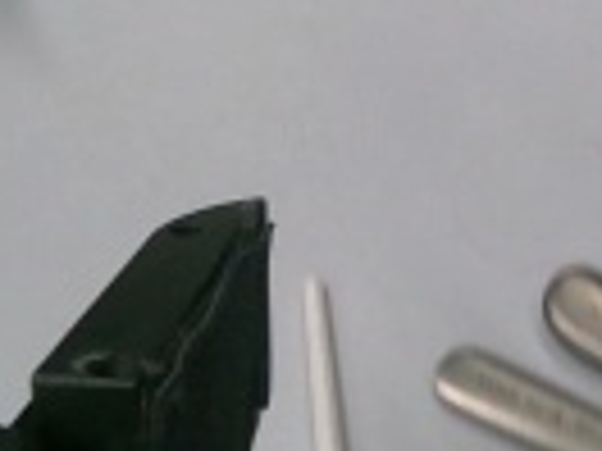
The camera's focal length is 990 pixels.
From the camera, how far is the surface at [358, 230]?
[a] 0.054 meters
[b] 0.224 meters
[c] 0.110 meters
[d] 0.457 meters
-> b
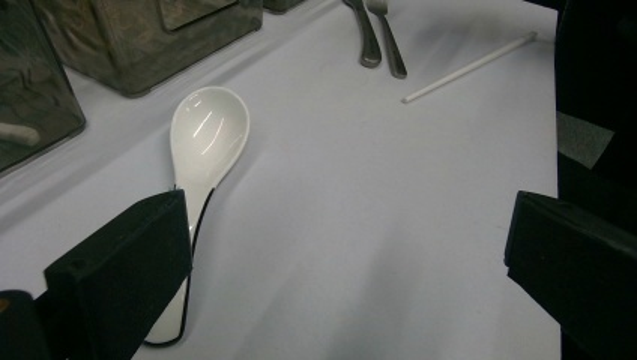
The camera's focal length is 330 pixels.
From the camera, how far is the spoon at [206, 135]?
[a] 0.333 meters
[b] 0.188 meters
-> b
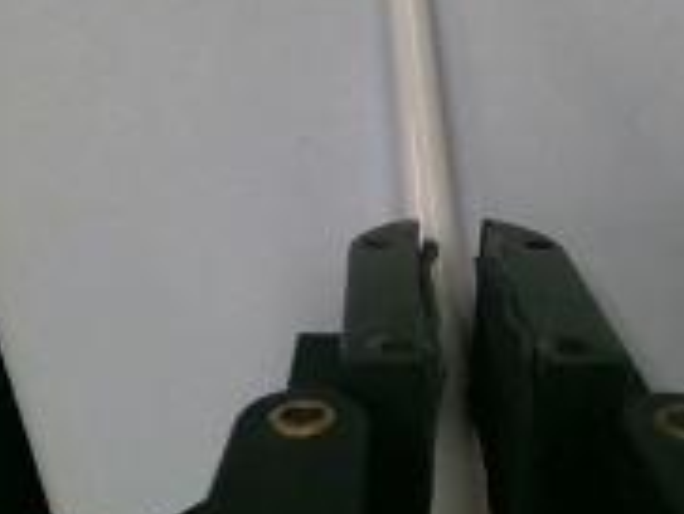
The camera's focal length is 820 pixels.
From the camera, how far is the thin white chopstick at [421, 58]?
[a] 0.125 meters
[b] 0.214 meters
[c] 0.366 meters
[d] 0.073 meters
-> a
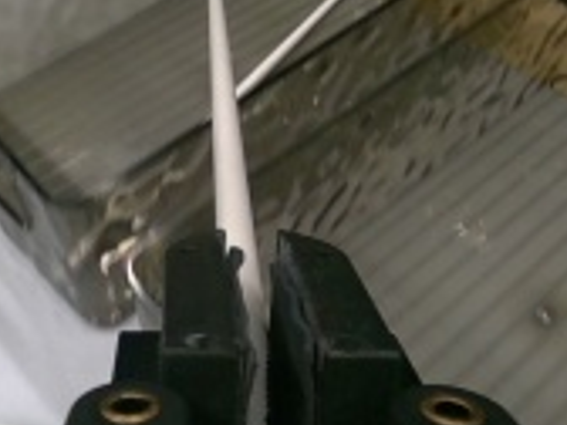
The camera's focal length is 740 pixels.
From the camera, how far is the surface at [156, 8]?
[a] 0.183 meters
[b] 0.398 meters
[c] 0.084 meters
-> b
